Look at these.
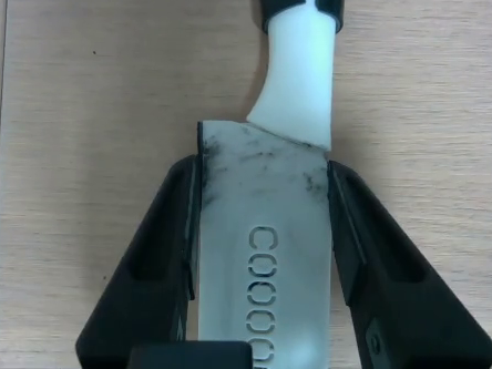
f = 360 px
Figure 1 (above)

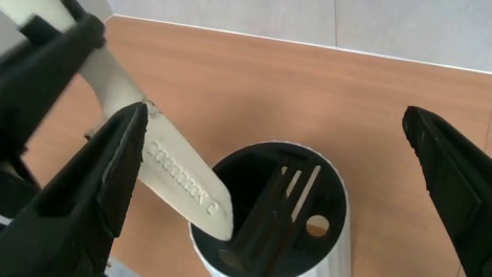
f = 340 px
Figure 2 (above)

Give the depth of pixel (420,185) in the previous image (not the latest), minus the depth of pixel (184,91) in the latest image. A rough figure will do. -64 cm
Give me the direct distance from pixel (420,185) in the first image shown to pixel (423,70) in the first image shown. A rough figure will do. about 5 cm
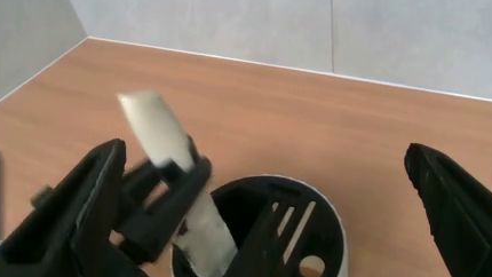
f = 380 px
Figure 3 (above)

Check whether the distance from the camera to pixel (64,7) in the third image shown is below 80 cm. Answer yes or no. no
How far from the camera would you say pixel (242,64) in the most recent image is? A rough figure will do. about 86 cm
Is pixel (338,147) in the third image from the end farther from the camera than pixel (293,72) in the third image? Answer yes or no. no
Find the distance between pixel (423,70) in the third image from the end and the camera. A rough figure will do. about 14 cm
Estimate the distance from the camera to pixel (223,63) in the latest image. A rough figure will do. about 88 cm
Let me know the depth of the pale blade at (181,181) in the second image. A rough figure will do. about 26 cm
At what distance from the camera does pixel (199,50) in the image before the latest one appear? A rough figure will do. about 87 cm
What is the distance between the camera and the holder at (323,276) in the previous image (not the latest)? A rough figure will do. about 32 cm
